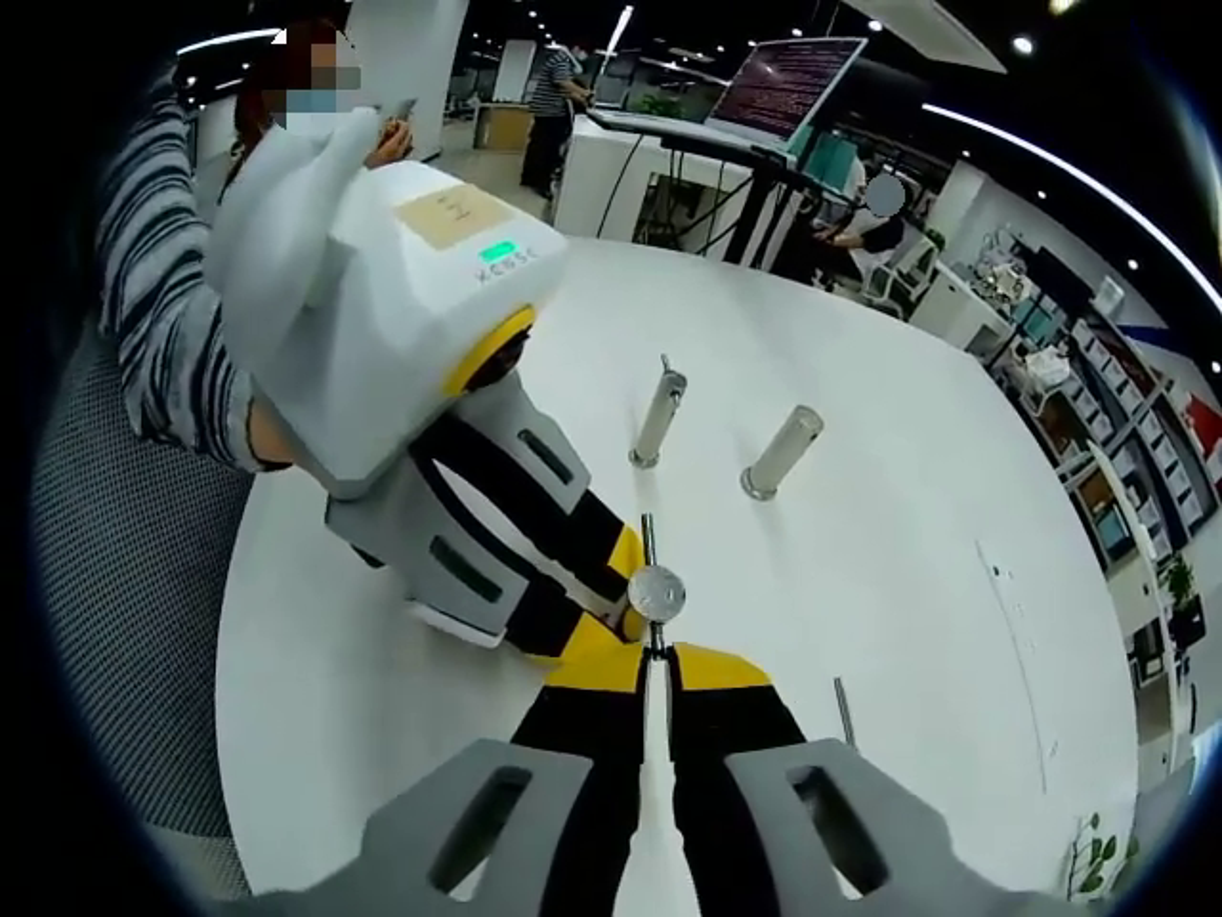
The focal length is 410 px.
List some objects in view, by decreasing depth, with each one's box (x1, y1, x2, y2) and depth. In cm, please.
silver metal cylinder: [741, 405, 825, 501], 20.5 cm
silver metal cylinder: [630, 355, 687, 468], 19.7 cm

